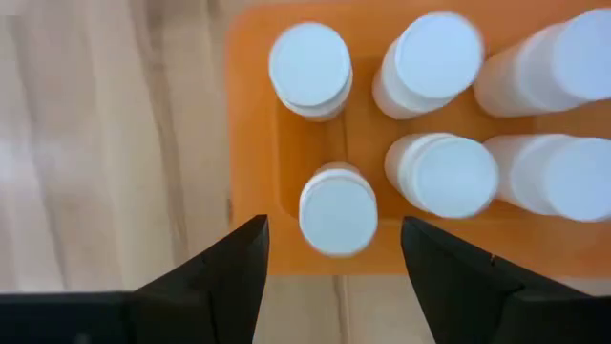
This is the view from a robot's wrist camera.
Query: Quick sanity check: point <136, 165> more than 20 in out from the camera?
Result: no
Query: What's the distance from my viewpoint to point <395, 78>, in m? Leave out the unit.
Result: 0.137
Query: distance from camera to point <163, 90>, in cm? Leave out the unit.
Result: 21.6
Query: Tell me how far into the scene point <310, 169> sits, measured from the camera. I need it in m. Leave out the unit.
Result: 0.211
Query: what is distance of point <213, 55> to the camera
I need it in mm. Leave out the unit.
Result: 210
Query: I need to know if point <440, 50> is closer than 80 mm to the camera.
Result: no
